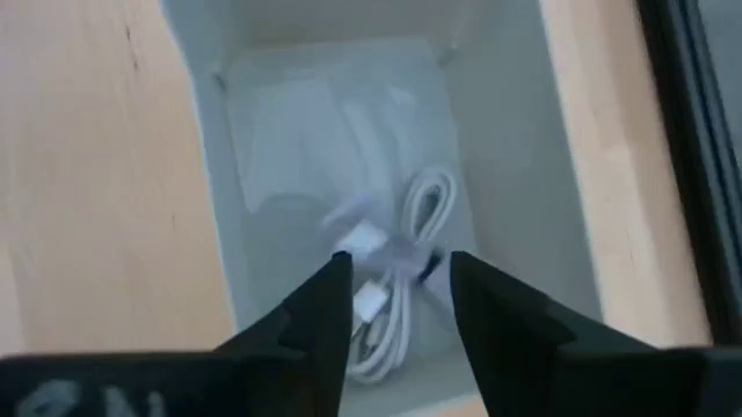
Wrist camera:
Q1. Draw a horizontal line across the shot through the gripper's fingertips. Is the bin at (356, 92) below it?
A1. No.

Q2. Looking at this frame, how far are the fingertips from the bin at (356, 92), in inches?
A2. Approximately 5.0 inches.

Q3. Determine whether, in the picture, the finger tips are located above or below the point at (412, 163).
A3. Below.

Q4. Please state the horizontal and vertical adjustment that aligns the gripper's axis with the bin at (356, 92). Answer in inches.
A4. 0.7 inches left, 1.7 inches up.

